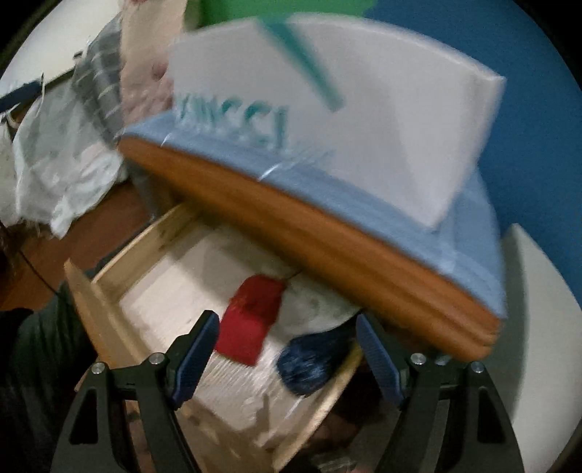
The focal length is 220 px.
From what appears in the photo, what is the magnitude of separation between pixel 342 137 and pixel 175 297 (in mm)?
316

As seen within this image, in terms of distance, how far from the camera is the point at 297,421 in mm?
216

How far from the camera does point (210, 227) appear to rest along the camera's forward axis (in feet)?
1.326

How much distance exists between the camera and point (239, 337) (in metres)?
0.260

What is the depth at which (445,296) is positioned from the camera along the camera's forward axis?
100 millimetres

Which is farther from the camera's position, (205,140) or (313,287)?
(313,287)

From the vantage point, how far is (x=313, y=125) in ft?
0.438

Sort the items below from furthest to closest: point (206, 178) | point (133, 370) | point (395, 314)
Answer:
point (206, 178), point (395, 314), point (133, 370)

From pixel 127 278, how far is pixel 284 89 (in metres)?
0.354

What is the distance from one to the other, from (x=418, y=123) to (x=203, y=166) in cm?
15.1

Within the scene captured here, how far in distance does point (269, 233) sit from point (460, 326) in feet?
0.441

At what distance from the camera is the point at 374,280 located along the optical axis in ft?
0.384

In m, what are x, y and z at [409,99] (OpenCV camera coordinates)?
(0.065, -0.081, 0.086)

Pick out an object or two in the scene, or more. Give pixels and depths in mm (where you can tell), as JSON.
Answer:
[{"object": "box", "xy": [382, 127], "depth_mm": 107}, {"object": "wooden drawer", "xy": [87, 302]}, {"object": "blue checked cloth", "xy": [327, 189], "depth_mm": 129}, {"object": "red folded garment", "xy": [251, 320], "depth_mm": 266}]

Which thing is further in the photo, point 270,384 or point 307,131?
point 270,384

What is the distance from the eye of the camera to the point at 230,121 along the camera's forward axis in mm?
174

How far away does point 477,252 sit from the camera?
0.357 feet

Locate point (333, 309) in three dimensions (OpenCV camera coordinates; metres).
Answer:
(0.054, 0.069, 0.255)
